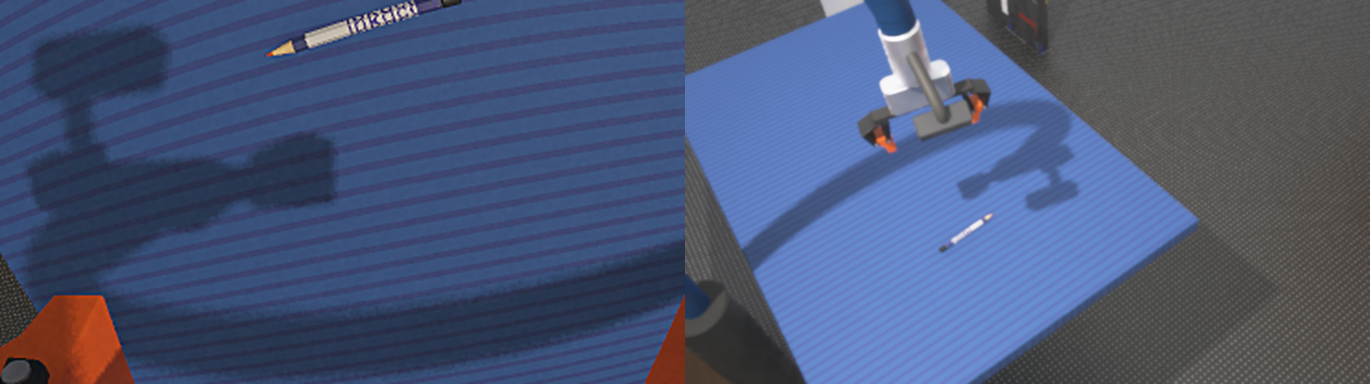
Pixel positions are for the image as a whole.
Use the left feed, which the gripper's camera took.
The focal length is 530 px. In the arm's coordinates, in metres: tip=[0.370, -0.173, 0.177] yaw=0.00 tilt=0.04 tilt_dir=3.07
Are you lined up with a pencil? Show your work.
Pencil: at (370, 21)
Spot straight below the gripper: (383, 58)
Gap right in the picture ≈ -0.007 m
Gap up in the picture ≈ 0.021 m
Picture right, in the arm's axes = (cos(yaw), sin(yaw)) = (cos(0.00), sin(0.00)) = (1.000, 0.000)
Picture up, in the arm's axes = (-sin(yaw), cos(yaw)) = (0.000, 1.000)
Move = gap right · picture right + gap up · picture up = -0.007 · (1.000, 0.000) + 0.021 · (0.000, 1.000) = (-0.007, 0.021) m
Goal = tip + move = (0.370, -0.173) + (-0.007, 0.021) = (0.363, -0.152) m
Distance to move = √((-0.007)² + 0.021²) = 0.022 m
Lined up (within 0.02 m)? 0.022 ≥ 0.02, so no
